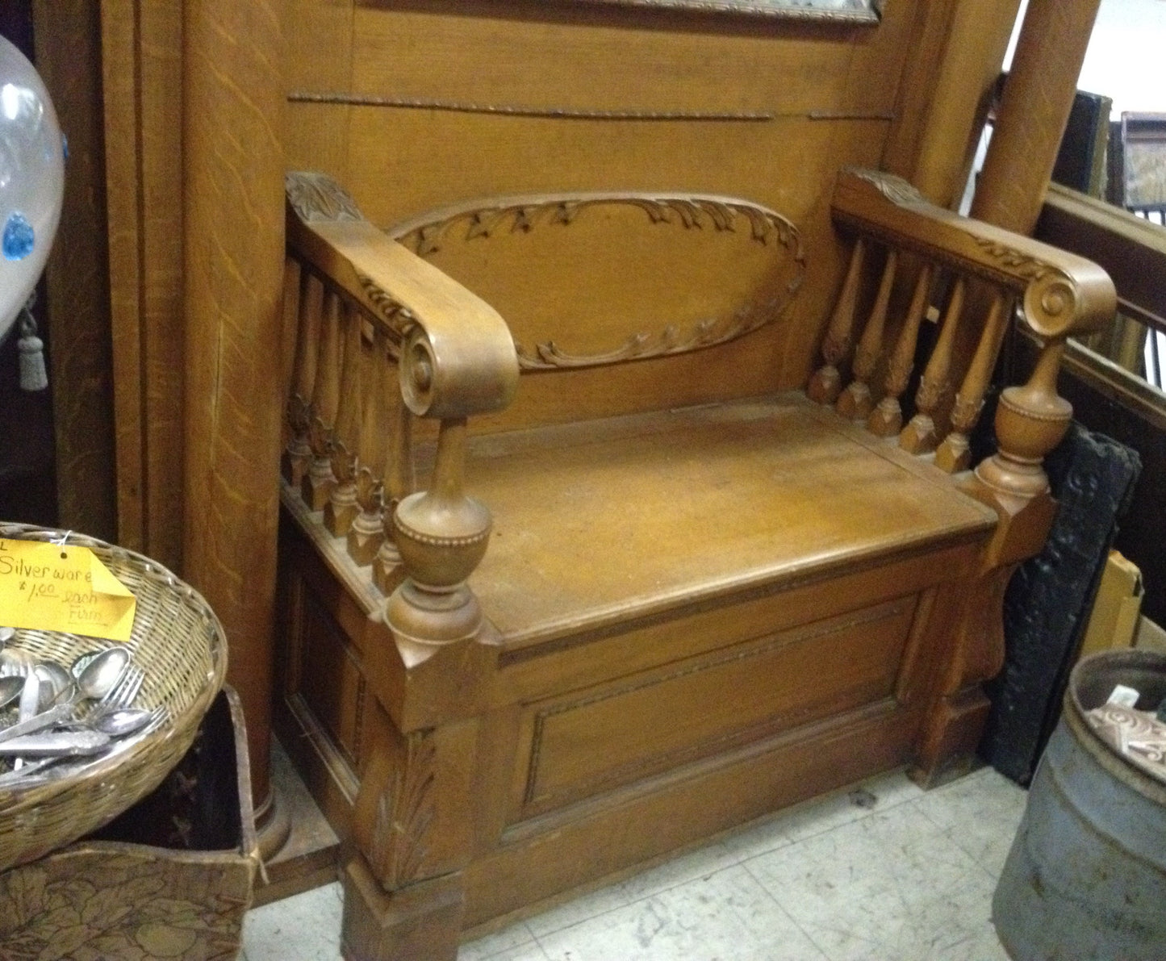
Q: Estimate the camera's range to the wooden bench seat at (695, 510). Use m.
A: 2.63 m, roughly.
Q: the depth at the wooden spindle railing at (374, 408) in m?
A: Around 2.33 m.
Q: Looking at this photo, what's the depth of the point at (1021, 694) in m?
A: That's 2.93 m.
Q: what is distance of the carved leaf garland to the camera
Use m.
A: The depth is 2.71 m.
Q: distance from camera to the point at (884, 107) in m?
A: Roughly 2.89 m.
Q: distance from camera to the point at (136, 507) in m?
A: About 2.47 m.
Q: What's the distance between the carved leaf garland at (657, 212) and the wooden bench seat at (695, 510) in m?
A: That's roughly 0.43 m.
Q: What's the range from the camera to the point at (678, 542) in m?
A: 2.54 m or so.
